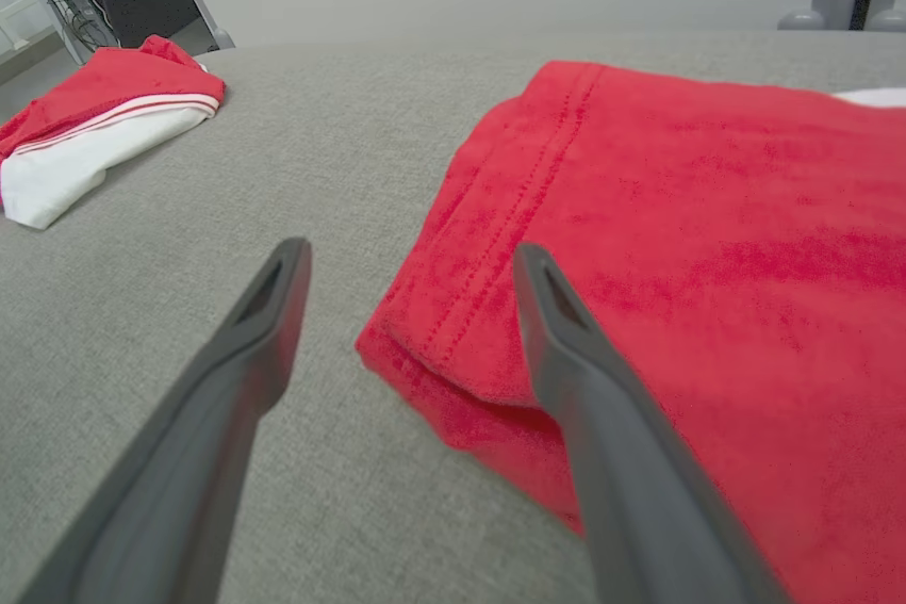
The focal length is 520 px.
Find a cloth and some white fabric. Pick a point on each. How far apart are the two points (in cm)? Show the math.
Cloth: pixel (143, 92), depth ≈ 38.6 cm
White fabric: pixel (52, 169), depth ≈ 34.4 cm
Difference in the image plane ≈ 7.4 cm
Depth difference = 38.6 − 34.4 = 4.2 cm
Straight-line distance = √(difference in the image plane² + depth difference²) = √(7.4² + 4.2²) = 8.5 cm
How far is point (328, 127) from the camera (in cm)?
31.4
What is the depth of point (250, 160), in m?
0.31
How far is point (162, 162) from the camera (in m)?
0.35
